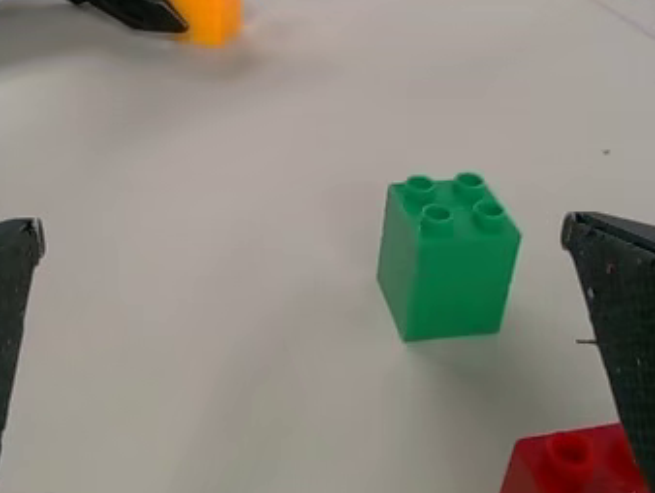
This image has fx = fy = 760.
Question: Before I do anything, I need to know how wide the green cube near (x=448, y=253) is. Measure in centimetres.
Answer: 4.4

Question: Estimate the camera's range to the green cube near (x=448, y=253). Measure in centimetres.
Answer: 21.6

